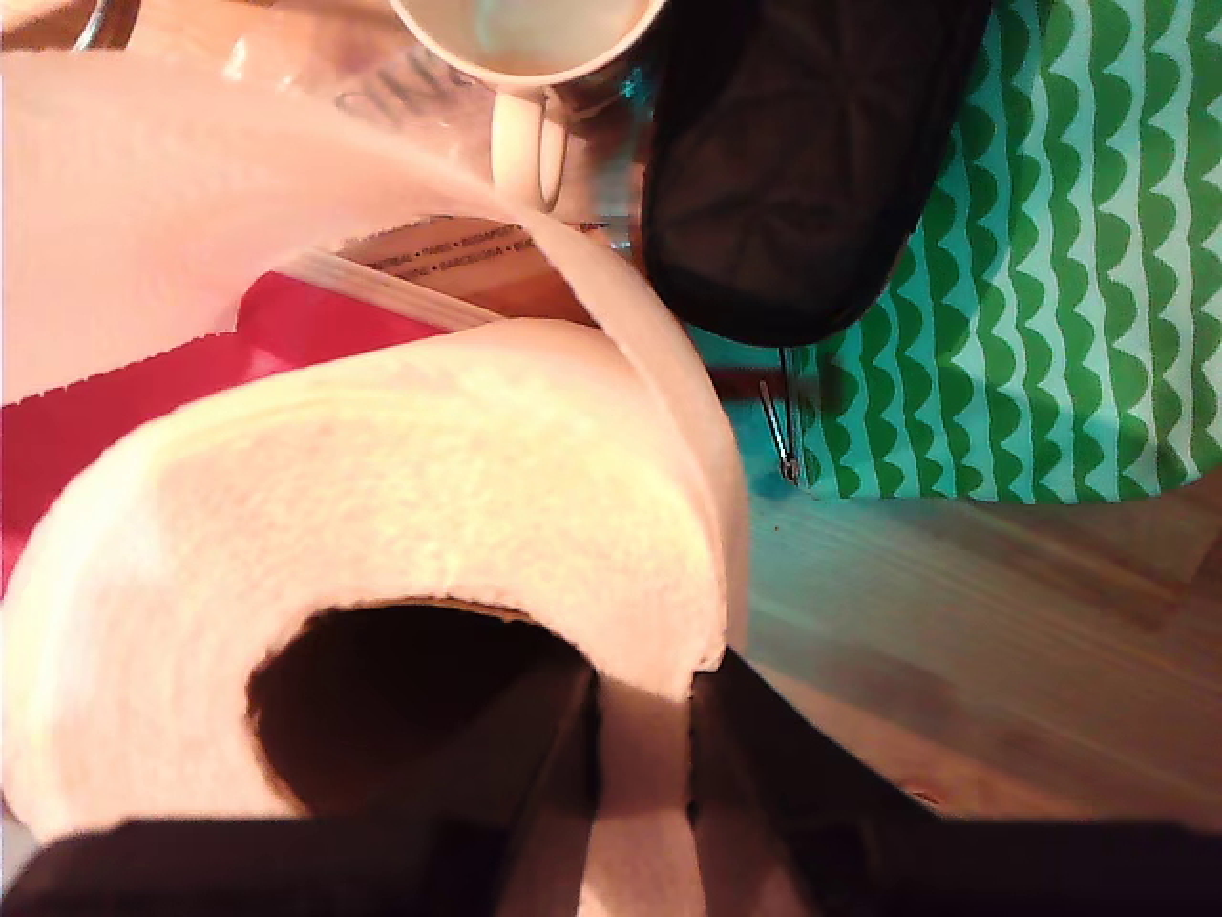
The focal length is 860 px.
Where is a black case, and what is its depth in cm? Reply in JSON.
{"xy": [808, 113], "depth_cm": 24.4}
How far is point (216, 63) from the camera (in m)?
0.308
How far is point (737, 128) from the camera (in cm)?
25.2
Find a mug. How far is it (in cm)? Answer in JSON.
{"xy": [516, 56], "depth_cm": 26.9}
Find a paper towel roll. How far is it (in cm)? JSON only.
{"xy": [545, 469], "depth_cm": 10.1}
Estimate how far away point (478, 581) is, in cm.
10.6
